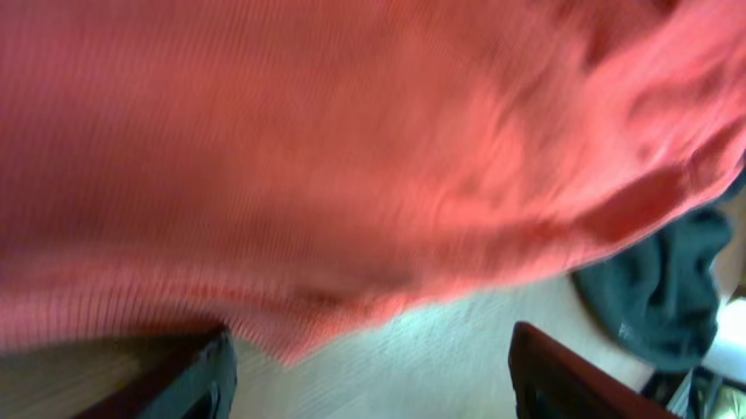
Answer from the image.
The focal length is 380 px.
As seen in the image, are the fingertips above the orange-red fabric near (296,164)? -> No.
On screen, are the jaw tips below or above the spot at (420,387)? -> The jaw tips appear above the spot at (420,387) in the 2D image.
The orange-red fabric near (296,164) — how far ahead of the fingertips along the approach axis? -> The axial distance from the jaws to the orange-red fabric is 1.1 cm.
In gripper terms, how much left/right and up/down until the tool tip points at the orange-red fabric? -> The sideways and vertical offset from the gripper's axis to the orange-red fabric is 1.7 cm left and 4.4 cm up.
